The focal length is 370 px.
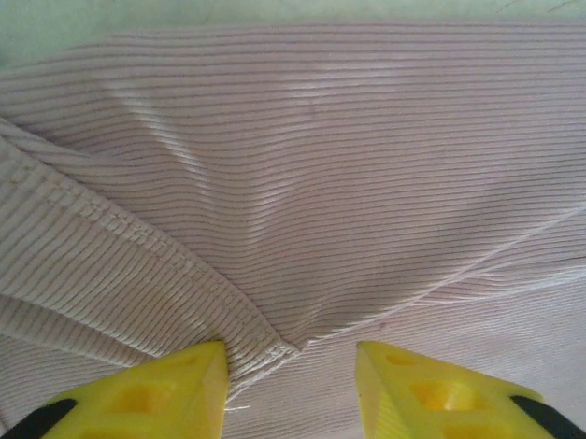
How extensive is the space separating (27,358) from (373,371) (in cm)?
8.5

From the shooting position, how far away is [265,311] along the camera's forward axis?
4.09 inches

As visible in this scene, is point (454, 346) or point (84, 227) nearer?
point (84, 227)

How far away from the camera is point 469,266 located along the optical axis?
0.388 ft

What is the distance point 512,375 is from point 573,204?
0.255 ft

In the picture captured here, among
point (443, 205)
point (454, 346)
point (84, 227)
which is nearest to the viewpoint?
point (84, 227)

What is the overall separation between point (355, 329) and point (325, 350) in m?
0.012

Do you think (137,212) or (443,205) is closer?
(137,212)

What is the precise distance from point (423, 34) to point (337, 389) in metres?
0.111

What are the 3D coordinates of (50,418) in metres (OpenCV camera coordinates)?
(-0.038, 0.032, 0.057)

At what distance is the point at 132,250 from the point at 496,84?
0.327 feet

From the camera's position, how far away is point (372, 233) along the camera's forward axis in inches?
4.04

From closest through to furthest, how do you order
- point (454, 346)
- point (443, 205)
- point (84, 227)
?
1. point (84, 227)
2. point (443, 205)
3. point (454, 346)

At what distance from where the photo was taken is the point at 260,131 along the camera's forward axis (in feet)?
0.271

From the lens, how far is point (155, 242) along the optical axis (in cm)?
8.7

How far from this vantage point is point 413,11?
0.081 meters

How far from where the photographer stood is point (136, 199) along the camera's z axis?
0.082 m

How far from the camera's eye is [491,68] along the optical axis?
3.61 inches

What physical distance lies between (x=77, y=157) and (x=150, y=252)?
0.026m

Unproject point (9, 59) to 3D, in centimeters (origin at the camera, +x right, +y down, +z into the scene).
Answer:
(-5.1, -2.9, 6.5)

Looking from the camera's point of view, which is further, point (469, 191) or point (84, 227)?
point (469, 191)

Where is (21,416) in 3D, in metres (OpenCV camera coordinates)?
(-0.074, 0.053, 0.098)

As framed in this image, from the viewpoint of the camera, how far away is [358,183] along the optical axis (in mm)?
95
